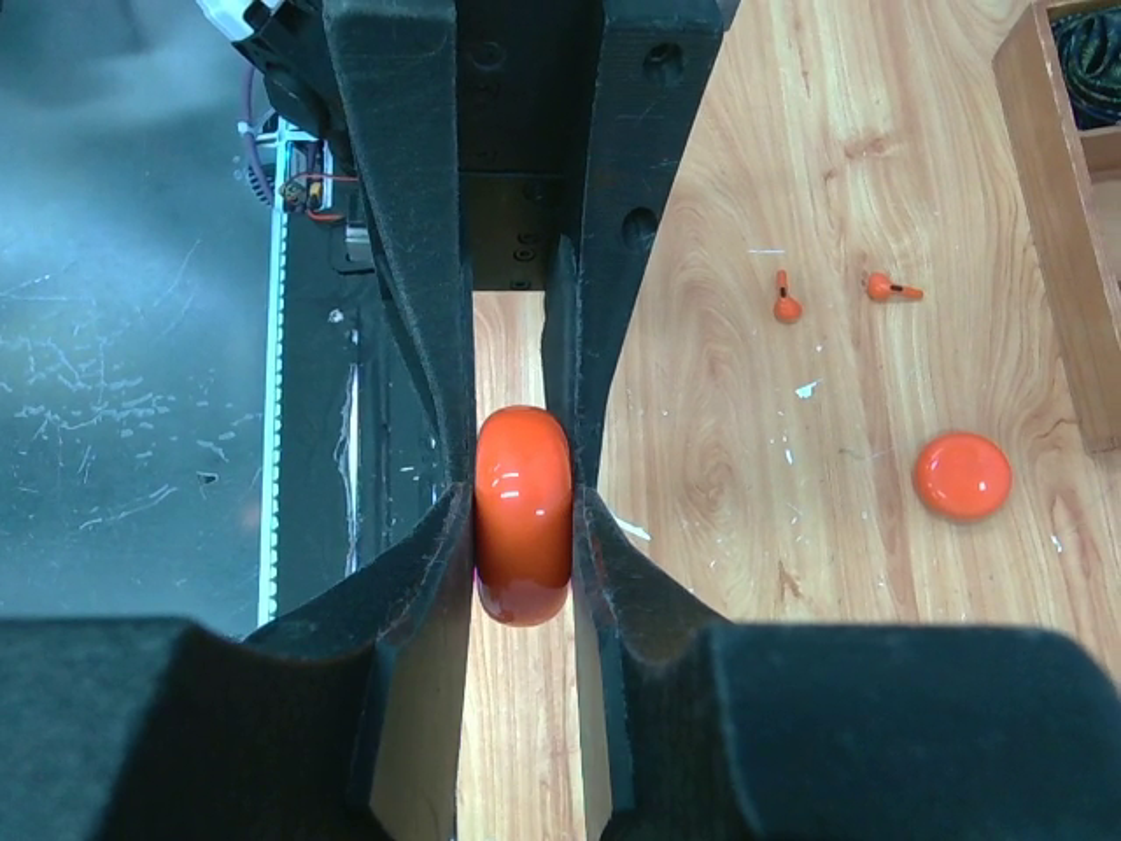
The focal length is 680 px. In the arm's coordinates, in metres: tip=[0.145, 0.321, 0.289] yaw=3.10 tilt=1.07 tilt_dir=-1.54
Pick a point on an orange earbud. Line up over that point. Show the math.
Orange earbud: pixel (789, 310)
Going straight down, the gripper lands at: (525, 505)
Offset right in the image ≈ 0.118 m
Offset up in the image ≈ 0.138 m
Image right, in the arm's axes = (cos(yaw), sin(yaw)) = (cos(3.10), sin(3.10)) = (-0.999, 0.042)
Image up, in the arm's axes = (-sin(yaw), cos(yaw)) = (-0.042, -0.999)
Move = offset right × image right + offset up × image up = 0.118 × (-0.999, 0.042) + 0.138 × (-0.042, -0.999) = (-0.124, -0.133) m
New position = tip + move = (0.145, 0.321) + (-0.124, -0.133) = (0.021, 0.188) m
Distance to move = √((-0.124)² + (-0.133)²) = 0.182 m
Lined up to begin with (within 0.02 m)? 0.182 ≥ 0.02, so no
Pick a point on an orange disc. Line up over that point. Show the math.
Orange disc: pixel (964, 473)
Going straight down, the gripper lands at: (525, 505)
Offset right in the image ≈ 0.205 m
Offset up in the image ≈ 0.035 m
Image right, in the arm's axes = (cos(yaw), sin(yaw)) = (cos(3.10), sin(3.10)) = (-0.999, 0.042)
Image up, in the arm's axes = (-sin(yaw), cos(yaw)) = (-0.042, -0.999)
Move = offset right × image right + offset up × image up = 0.205 × (-0.999, 0.042) + 0.035 × (-0.042, -0.999) = (-0.206, -0.026) m
New position = tip + move = (0.145, 0.321) + (-0.206, -0.026) = (-0.061, 0.295) m
Distance to move = √((-0.206)² + (-0.026)²) = 0.208 m
Lined up to begin with (within 0.02 m)? 0.208 ≥ 0.02, so no
